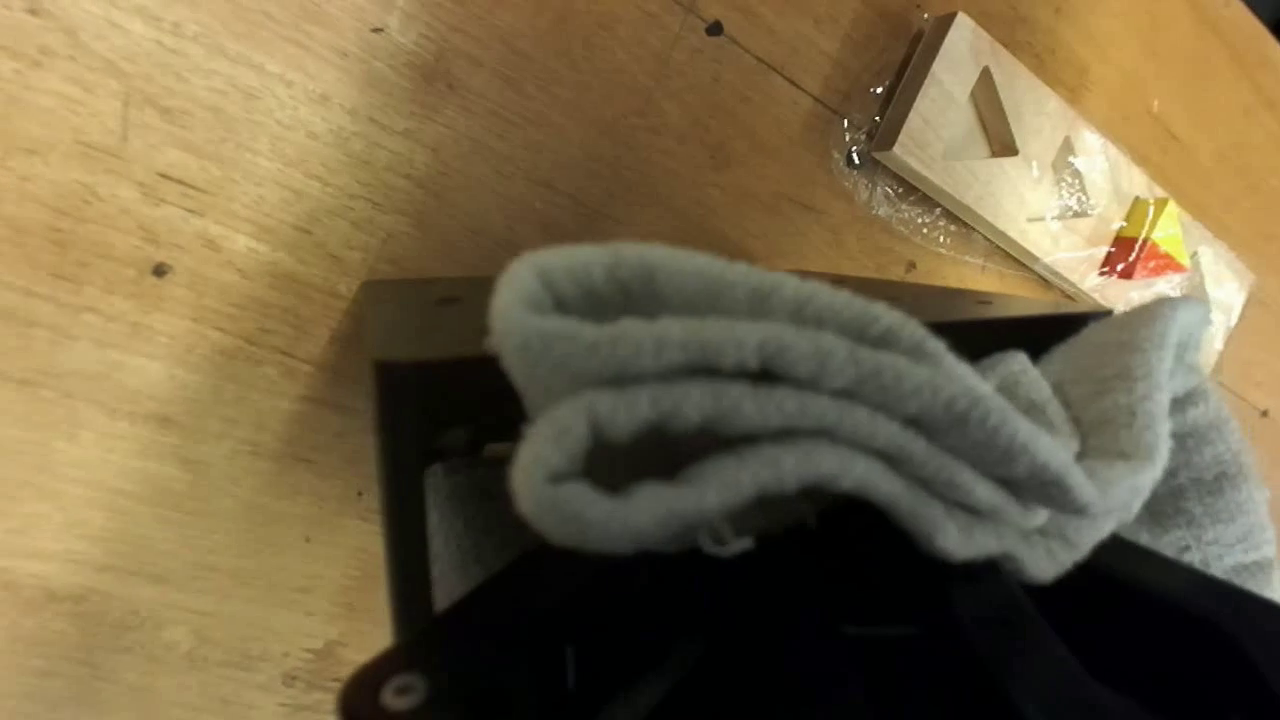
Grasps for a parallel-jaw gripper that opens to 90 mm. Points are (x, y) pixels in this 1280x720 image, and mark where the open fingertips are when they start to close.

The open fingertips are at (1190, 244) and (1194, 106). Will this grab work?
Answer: No

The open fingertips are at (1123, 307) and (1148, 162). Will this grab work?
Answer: Yes

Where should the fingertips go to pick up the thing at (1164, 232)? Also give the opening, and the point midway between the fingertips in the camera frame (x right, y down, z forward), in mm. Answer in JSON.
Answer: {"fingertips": [[1123, 303], [1153, 169]], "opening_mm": 54, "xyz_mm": [200, -52, 298]}

